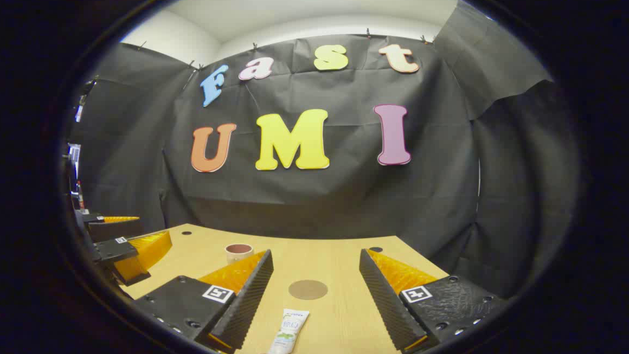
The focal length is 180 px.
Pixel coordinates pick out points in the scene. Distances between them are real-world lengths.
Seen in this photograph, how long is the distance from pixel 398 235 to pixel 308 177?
1.715 ft

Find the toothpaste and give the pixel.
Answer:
(289,330)

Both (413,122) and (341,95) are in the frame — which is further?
(341,95)

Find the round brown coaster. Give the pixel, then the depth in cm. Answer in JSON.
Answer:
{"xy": [308, 290], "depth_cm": 34.8}

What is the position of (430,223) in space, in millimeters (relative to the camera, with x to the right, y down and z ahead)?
(526, 244, 640)

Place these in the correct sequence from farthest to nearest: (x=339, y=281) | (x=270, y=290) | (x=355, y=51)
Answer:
(x=355, y=51), (x=339, y=281), (x=270, y=290)

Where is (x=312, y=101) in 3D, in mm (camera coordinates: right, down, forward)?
(-11, -439, 814)

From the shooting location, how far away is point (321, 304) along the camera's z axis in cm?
28.7

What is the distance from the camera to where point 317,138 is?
2.588ft

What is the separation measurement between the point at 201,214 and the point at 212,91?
968 mm

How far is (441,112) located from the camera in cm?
61.2

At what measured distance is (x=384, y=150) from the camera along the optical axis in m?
0.685

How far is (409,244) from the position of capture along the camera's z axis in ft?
2.192

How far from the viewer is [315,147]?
2.586ft

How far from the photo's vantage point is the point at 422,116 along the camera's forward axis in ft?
2.112

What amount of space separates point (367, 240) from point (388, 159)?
1.328 feet

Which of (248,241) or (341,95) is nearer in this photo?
(248,241)

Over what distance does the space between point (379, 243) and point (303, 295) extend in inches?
16.81

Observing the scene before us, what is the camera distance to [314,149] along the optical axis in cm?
78.9
